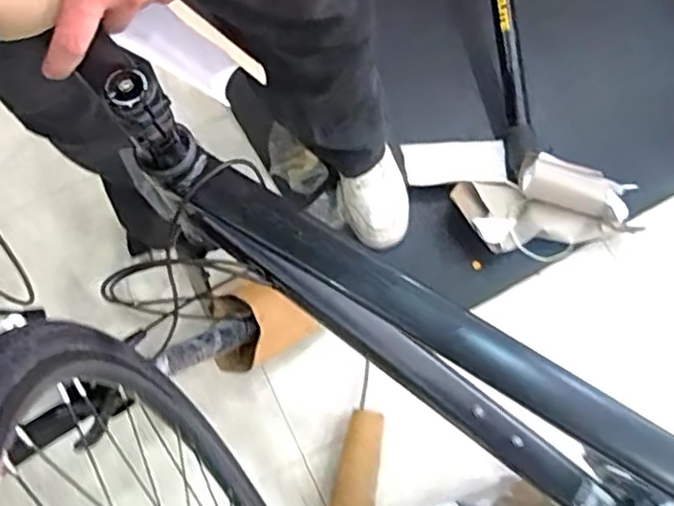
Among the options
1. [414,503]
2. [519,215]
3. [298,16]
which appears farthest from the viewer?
[519,215]

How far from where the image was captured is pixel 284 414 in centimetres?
102.1

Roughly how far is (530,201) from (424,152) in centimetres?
20.0

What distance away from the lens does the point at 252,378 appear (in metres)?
1.050

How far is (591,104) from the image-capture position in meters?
1.341

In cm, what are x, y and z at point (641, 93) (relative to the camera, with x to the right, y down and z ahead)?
(62.1, -32.5, 131.3)

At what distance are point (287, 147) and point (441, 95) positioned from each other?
1.066 feet

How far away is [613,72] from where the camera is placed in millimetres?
1346

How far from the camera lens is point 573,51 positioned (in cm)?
138.2

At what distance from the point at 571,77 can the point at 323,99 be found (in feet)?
2.325

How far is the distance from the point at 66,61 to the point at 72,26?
0.027 meters

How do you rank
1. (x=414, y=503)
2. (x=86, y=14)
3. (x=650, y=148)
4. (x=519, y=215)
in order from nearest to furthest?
(x=86, y=14) < (x=414, y=503) < (x=519, y=215) < (x=650, y=148)

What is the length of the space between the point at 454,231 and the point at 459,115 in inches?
9.31

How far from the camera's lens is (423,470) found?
0.934 m

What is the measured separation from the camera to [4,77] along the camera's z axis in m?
0.625

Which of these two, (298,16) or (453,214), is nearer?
(298,16)

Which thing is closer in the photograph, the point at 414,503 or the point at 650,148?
the point at 414,503

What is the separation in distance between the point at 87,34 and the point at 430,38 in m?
0.959

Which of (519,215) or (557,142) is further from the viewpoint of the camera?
(557,142)

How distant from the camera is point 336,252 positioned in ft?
1.634

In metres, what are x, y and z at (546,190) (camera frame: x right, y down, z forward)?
(0.336, -0.100, 1.037)

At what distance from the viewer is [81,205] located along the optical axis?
3.798 feet

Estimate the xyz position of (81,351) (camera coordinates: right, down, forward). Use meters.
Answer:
(-0.191, 0.074, 0.486)
